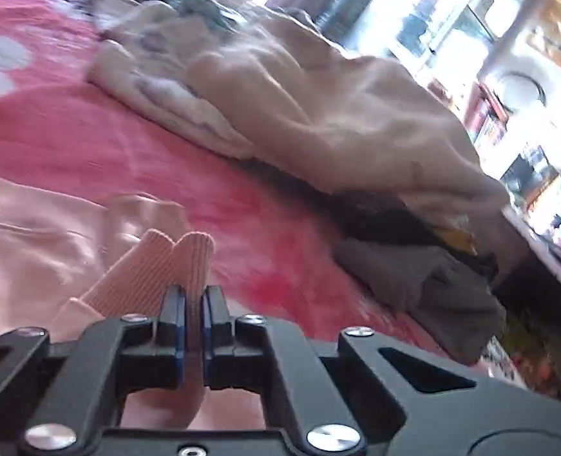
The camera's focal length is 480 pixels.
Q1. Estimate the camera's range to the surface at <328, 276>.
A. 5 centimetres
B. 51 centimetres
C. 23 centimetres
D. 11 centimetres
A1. B

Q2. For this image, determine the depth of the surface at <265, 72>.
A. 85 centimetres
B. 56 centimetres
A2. B

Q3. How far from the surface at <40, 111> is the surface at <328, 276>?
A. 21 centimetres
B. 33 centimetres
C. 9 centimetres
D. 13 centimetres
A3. B

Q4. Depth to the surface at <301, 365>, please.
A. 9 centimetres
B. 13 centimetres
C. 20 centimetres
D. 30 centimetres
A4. A

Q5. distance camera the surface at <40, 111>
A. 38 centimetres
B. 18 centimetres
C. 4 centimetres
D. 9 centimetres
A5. A

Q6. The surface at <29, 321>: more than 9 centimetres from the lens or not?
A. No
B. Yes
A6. B

